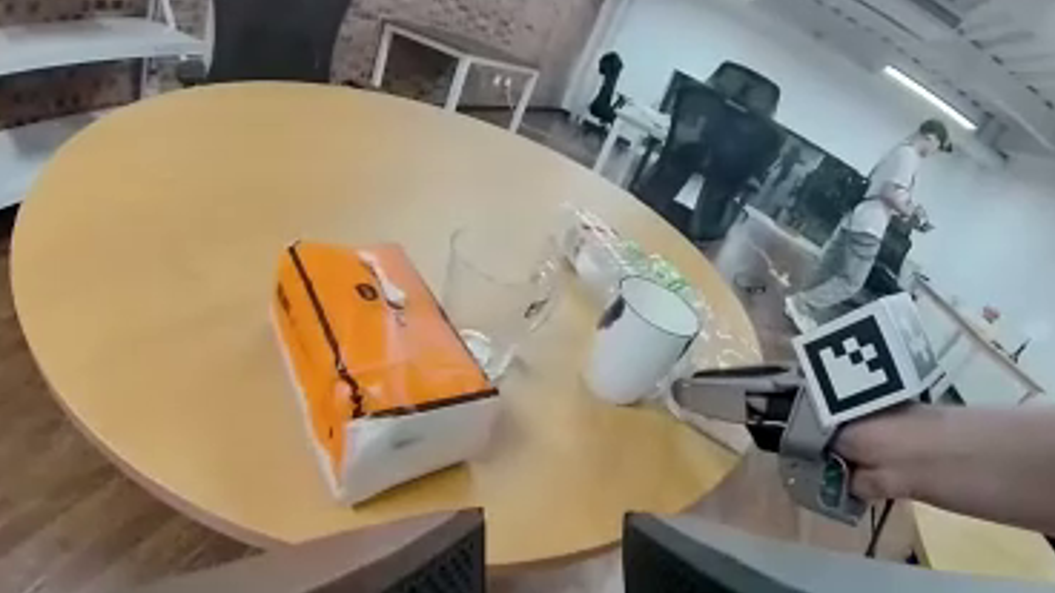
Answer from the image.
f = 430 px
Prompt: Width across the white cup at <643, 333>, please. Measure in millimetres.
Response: Something like 71 millimetres.

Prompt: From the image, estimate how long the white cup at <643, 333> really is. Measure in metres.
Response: Maybe 0.107 metres.

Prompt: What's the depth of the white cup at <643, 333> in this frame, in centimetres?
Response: Maybe 32.4 centimetres.

